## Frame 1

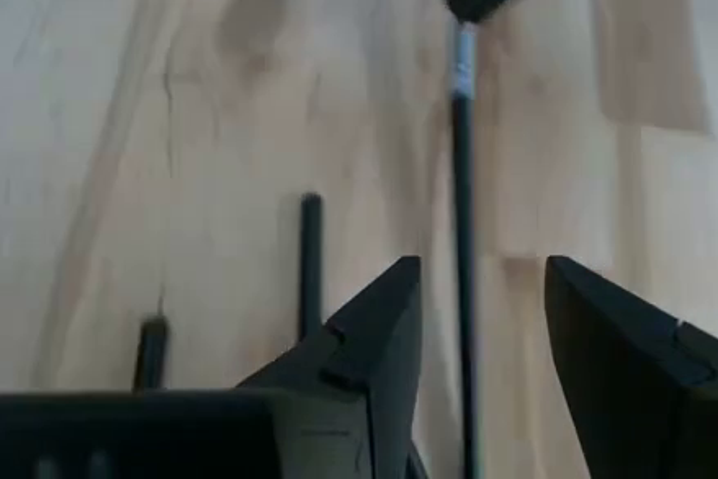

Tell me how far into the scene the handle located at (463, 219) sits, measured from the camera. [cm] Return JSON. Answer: {"answer_cm": 15}
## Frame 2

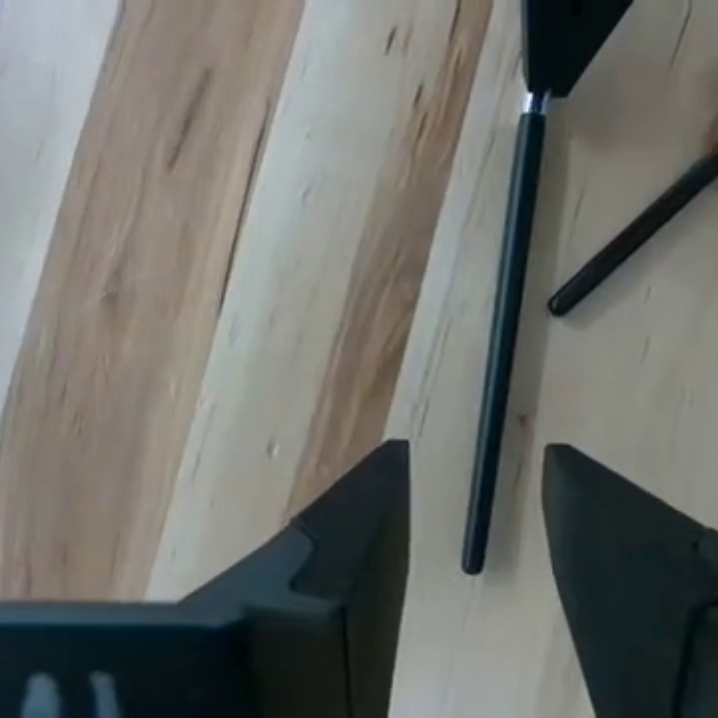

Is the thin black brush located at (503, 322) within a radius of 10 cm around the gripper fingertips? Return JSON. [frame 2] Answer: {"answer": true}
